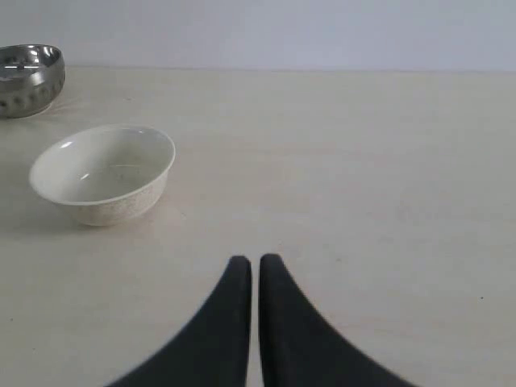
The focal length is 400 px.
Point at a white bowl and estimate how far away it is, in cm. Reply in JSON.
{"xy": [103, 172], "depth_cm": 43.3}
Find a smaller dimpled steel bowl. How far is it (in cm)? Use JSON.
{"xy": [30, 79], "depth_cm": 51.0}
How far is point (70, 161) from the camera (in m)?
0.397
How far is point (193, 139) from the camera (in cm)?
48.9
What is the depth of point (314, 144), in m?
0.474
